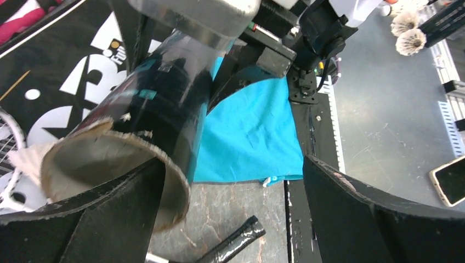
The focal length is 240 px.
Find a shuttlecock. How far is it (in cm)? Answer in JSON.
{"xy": [410, 42], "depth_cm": 63.5}
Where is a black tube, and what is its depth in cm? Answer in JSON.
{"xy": [250, 231], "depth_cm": 31.5}
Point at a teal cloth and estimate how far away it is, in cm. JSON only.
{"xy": [250, 150], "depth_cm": 38.3}
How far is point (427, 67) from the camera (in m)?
0.660
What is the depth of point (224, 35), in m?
0.084
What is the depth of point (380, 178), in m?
0.478
